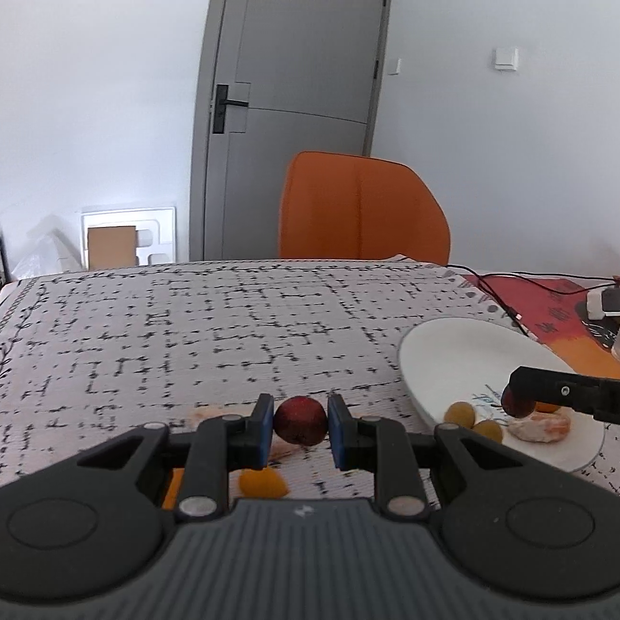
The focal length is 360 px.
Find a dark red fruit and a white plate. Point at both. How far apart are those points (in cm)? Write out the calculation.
Dark red fruit: pixel (299, 418), depth ≈ 12.4 cm
White plate: pixel (450, 360), depth ≈ 31.6 cm
Gap in the image plane ≈ 14.2 cm
Depth gap = 31.6 - 12.4 = 19.2 cm
Total distance = √(gap in the image plane² + depth gap²) = √(14.2² + 19.2²) = 23.9 cm
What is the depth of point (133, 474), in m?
0.07
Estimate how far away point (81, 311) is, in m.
0.34
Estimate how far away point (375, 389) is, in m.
0.29
